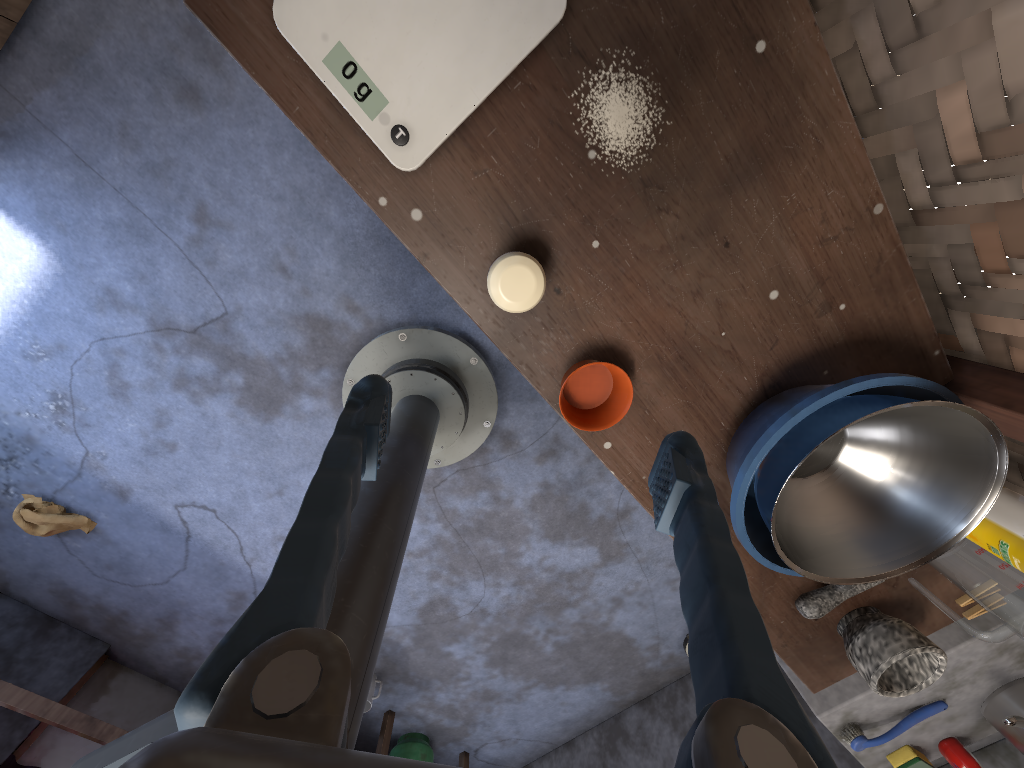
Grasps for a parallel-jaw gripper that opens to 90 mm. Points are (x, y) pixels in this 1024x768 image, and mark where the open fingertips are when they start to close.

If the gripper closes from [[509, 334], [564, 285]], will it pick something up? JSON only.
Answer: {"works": false, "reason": "slips"}

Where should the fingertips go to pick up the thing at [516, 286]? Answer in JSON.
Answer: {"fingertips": [[485, 304], [544, 256]]}

